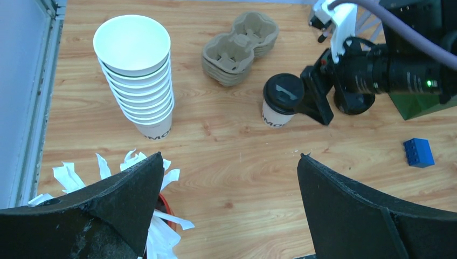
**Question:** Determine the physical width of the cup located at (132,41). Measure in m. A rough figure will do. Reply in plain English.
**Answer:** Something like 0.09 m.

